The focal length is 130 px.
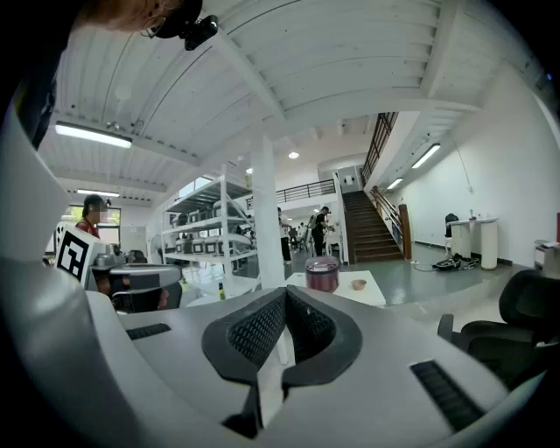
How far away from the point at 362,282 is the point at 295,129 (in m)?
1.98

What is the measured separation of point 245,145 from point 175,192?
7.959ft

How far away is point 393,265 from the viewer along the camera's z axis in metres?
2.27

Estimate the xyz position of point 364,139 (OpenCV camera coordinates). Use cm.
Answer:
(440.7, -471.8, 613.6)

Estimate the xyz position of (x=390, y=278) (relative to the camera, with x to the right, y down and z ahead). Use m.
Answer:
(1.758, 0.947, 1.798)

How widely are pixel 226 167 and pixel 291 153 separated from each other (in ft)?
20.27

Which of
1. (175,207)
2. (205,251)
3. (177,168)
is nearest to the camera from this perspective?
(205,251)

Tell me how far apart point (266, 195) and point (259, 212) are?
0.22 m

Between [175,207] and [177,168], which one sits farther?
[177,168]

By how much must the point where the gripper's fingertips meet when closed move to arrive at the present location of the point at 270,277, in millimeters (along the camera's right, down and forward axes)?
(-182, 608, 1404)

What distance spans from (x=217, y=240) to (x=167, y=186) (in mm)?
3209

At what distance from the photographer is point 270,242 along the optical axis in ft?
5.14

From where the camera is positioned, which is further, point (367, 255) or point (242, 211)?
point (367, 255)

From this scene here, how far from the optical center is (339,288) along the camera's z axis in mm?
918

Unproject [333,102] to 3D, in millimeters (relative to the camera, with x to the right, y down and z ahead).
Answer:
(610, -1551, 1306)

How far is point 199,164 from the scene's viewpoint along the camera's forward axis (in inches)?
90.84

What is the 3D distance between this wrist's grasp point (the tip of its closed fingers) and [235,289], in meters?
1.61

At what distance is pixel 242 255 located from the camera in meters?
1.42

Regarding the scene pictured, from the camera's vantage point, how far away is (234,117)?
5.023 ft

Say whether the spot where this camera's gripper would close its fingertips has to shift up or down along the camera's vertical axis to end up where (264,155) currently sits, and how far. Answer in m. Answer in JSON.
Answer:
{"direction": "up", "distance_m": 0.949}

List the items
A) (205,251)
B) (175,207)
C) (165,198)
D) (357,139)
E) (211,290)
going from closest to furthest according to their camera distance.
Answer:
(211,290)
(205,251)
(175,207)
(165,198)
(357,139)

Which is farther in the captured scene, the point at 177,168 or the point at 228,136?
the point at 177,168

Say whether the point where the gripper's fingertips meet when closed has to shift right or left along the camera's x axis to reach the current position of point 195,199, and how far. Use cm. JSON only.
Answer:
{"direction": "left", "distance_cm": 131.8}

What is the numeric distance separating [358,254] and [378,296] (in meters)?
2.87

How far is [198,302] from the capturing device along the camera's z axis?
98.4cm

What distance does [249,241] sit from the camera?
1.68m

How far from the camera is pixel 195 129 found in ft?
5.13
